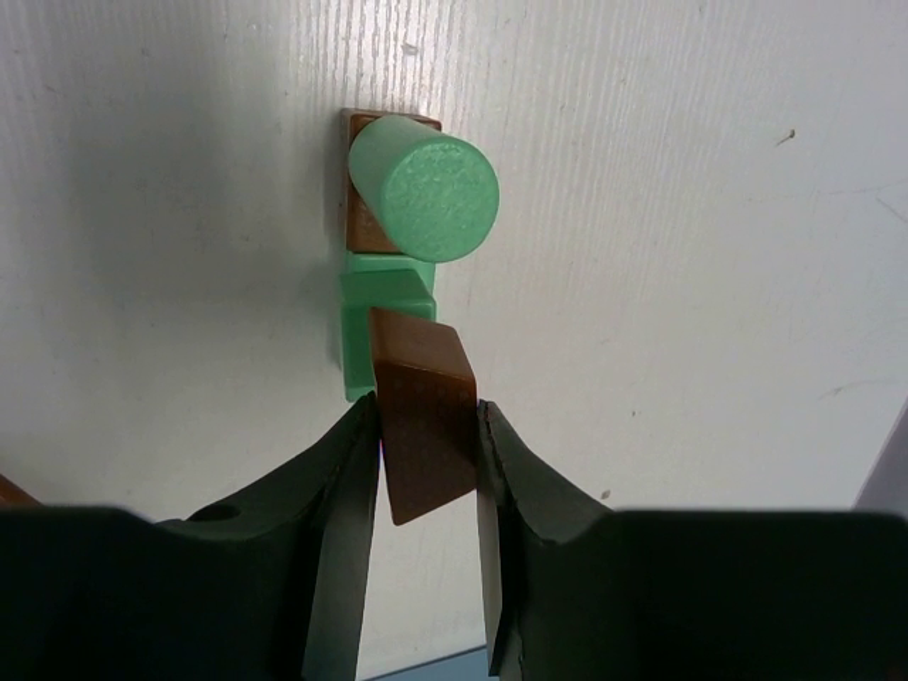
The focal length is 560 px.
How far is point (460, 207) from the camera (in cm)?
13.0
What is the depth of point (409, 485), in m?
0.142
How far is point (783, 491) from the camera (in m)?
0.371
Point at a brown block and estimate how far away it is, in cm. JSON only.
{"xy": [423, 412], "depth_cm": 13.4}
